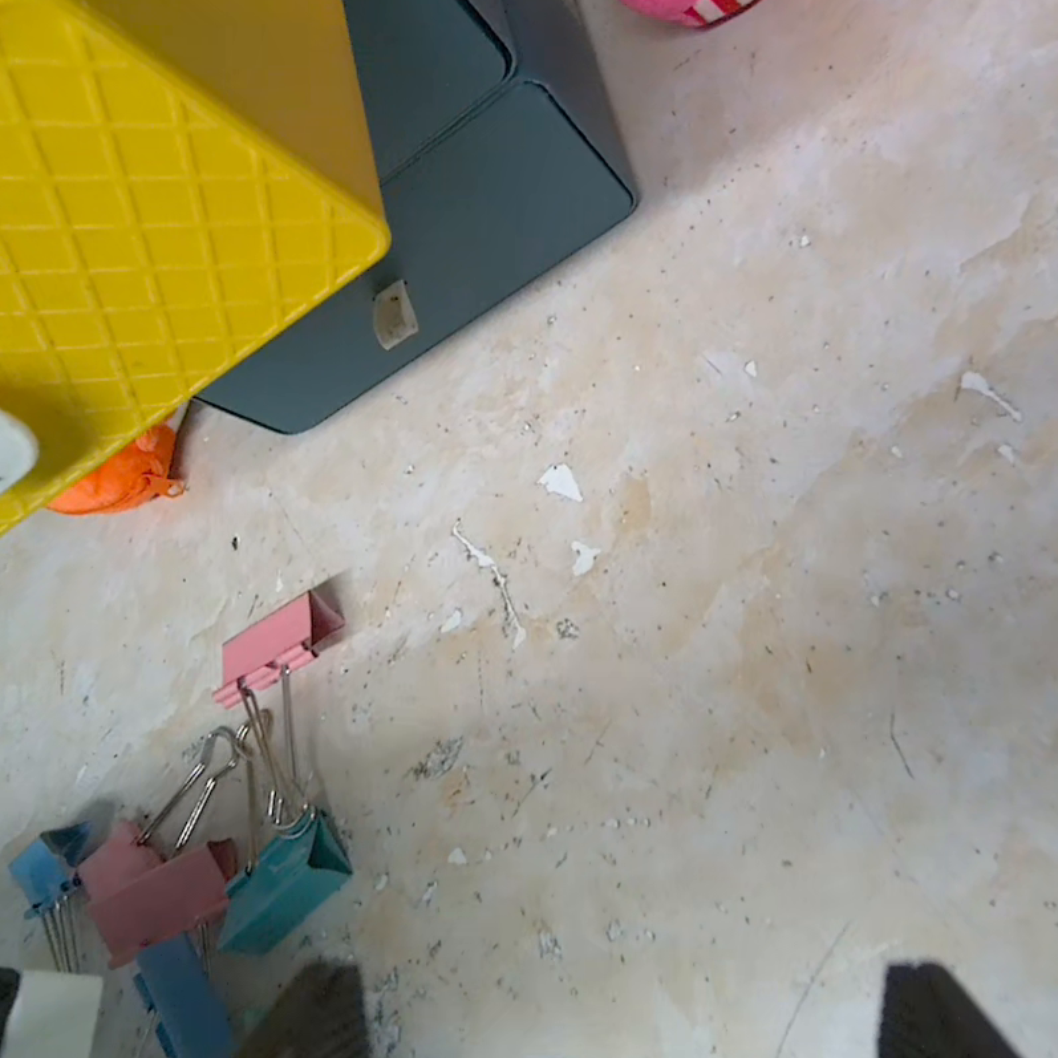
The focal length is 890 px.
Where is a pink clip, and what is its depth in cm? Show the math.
Position in the image: (278, 643)
Edges: (223, 679), (334, 610)
Span in pixels = √((334 − 223)² + (679 − 610)²) = 131 px
True span ≈ 5.0 cm
Depth = focal length × true span / span in pixels = 890 × 5.0 / 131 = 34.0 cm
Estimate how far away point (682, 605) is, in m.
0.278
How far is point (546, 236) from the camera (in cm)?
31.8
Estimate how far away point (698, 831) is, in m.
0.258
